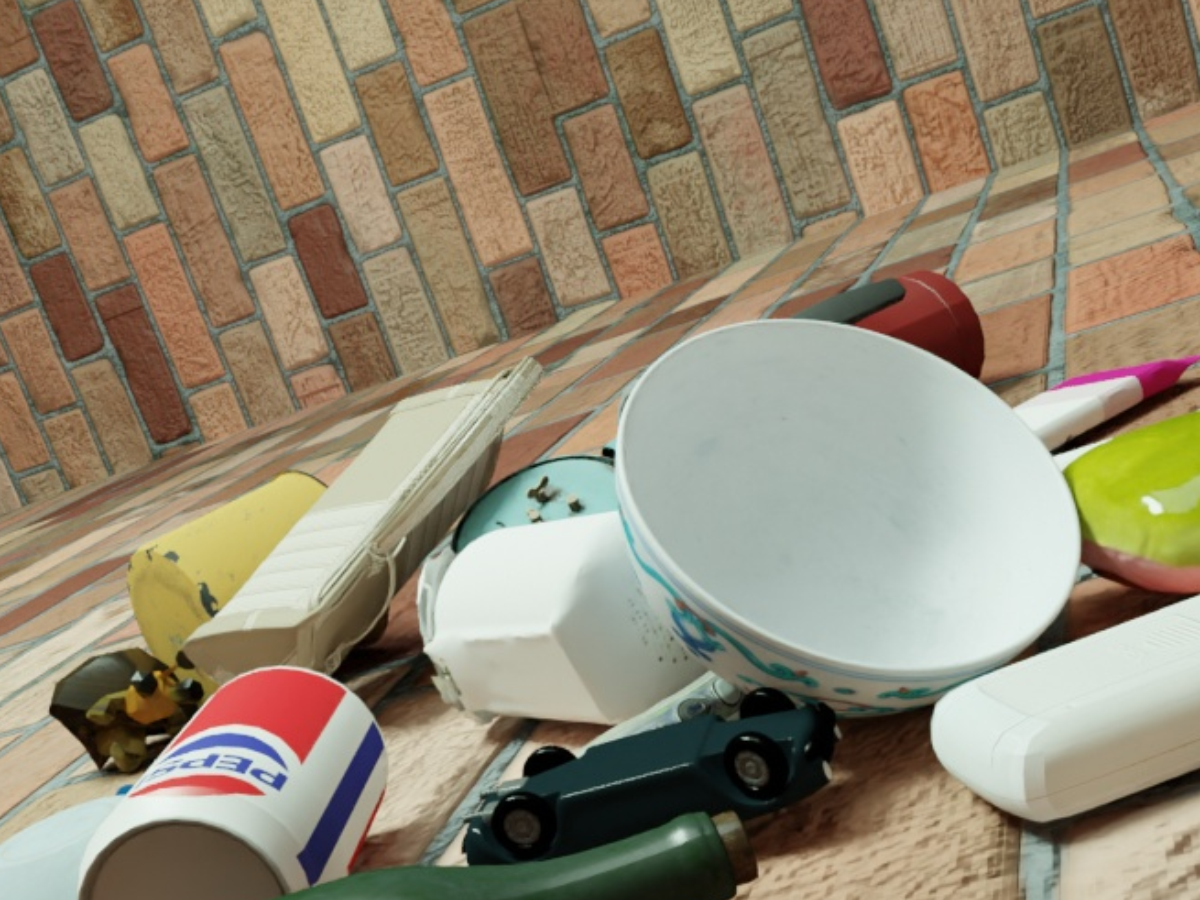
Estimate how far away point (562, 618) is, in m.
0.587
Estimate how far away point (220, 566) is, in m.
0.812
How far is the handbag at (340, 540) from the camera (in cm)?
73.5
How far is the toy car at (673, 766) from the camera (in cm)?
47.8
